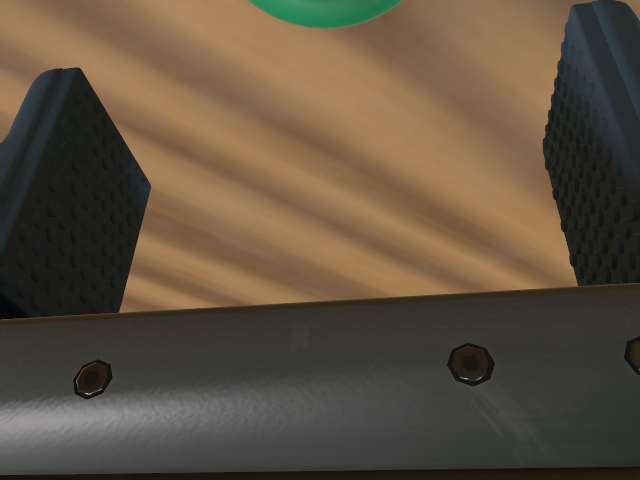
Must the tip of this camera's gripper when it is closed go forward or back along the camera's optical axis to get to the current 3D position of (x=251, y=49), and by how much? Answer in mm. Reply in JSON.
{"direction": "forward", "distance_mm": 84}

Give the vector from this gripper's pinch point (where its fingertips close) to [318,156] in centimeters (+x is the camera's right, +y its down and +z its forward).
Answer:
(-0.2, -0.8, 12.8)

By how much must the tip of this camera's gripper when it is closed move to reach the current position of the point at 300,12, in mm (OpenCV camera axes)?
(-7, -41, 52)

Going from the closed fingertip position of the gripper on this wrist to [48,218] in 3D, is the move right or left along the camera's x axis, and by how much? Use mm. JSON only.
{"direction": "left", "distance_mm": 50}

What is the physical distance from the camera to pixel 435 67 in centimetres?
21.6

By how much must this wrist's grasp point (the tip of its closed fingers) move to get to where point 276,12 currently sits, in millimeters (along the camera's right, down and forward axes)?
(-14, -42, 53)

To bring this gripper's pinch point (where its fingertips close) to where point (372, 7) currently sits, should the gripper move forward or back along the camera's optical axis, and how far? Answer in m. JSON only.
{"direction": "forward", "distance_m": 0.050}

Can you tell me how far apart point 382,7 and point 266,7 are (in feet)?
0.116

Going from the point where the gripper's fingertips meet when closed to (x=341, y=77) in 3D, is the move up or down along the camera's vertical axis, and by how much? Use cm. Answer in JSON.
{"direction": "up", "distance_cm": 3.3}

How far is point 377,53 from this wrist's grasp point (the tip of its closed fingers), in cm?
9.5

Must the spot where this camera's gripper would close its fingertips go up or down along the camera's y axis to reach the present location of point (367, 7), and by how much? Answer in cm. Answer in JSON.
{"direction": "up", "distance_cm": 4.2}

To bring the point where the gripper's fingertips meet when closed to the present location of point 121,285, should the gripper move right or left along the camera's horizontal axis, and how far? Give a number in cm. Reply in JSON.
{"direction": "left", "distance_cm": 4.5}

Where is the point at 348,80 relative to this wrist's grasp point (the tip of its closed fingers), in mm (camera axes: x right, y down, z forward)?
(10, -32, 94)

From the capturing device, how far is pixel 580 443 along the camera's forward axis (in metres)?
0.056

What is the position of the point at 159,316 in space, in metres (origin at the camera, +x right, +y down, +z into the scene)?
(-0.020, 0.009, 0.073)

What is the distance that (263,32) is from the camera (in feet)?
0.677

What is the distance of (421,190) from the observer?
27.3 cm

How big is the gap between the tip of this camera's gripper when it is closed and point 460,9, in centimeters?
9.6
